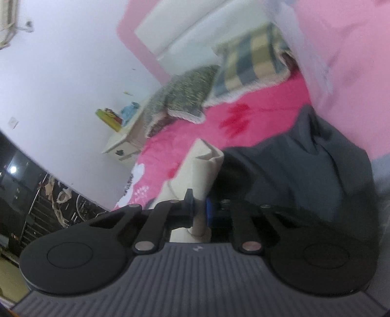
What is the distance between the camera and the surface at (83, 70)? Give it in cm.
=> Around 111.7 centimeters.
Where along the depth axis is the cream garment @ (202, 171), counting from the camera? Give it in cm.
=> It's 10.9 centimeters away.
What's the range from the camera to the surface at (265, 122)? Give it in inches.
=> The depth is 14.0 inches.
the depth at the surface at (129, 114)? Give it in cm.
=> 125.1 centimeters, roughly.
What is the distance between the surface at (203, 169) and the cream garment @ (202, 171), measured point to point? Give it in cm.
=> Roughly 0.1 centimeters.
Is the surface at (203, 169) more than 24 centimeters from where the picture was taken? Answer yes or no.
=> no
